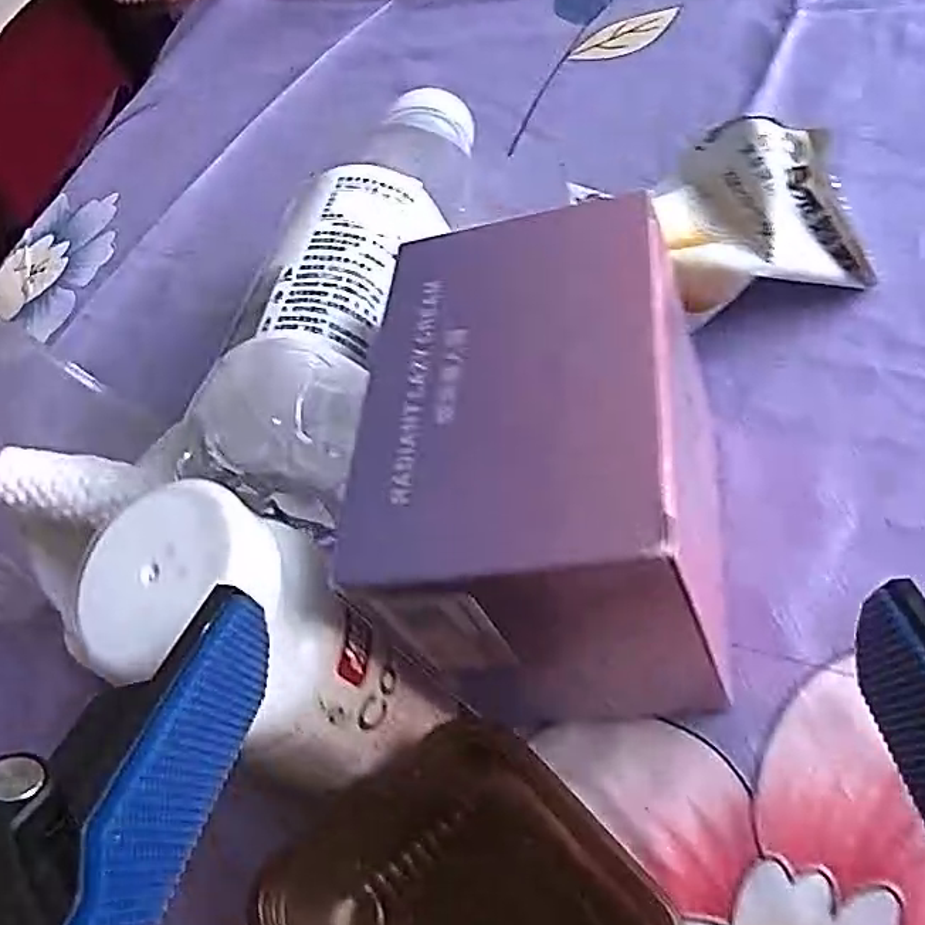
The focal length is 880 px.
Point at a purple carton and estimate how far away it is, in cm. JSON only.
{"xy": [546, 463], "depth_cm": 13.1}
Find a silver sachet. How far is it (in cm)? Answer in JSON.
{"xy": [773, 200], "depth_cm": 21.6}
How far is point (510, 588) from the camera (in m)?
0.125
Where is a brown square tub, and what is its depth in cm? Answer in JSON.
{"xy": [468, 924], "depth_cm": 15.7}
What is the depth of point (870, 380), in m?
0.210
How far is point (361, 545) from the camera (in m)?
0.132
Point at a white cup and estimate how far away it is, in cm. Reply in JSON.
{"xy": [162, 566], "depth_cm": 13.3}
